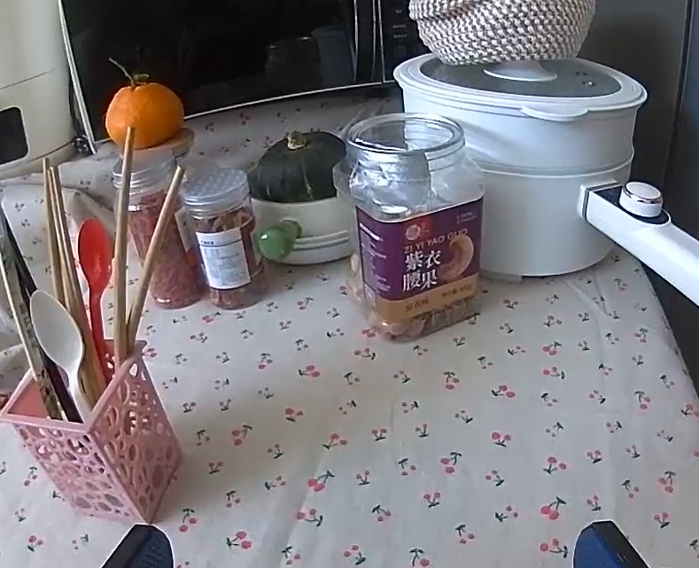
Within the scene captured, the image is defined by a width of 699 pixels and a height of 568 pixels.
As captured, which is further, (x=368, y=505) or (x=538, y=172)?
(x=538, y=172)

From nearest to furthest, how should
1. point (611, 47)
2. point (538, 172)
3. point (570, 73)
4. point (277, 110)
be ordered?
1. point (538, 172)
2. point (570, 73)
3. point (611, 47)
4. point (277, 110)

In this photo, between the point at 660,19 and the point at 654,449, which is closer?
the point at 654,449

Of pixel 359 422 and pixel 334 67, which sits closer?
pixel 359 422

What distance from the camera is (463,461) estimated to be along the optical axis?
339 millimetres

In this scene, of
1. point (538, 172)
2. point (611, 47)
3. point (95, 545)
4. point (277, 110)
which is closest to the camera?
point (95, 545)

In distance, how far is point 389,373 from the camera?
41.6 cm

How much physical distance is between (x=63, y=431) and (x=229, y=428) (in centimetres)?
13.7

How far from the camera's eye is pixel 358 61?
25.42 inches

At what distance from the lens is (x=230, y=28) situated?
0.594 metres

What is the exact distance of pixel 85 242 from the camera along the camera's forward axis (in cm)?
31.6

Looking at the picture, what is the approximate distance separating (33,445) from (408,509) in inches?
9.44

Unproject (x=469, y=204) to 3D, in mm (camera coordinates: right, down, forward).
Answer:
(88, -61, 397)

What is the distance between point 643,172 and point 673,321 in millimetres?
197

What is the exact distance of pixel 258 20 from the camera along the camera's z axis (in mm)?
596

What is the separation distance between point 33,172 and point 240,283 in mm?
413

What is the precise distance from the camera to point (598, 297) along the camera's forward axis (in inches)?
18.48

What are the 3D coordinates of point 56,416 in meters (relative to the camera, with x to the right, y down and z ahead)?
(-0.191, 0.077, 0.309)

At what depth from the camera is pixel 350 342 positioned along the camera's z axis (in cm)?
44.9

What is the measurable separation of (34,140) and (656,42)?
2.543 feet

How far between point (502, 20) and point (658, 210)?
0.198m

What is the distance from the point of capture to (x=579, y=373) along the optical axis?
1.295 ft

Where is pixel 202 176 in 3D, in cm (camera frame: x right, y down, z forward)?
(-12.9, -9.8, 46.7)
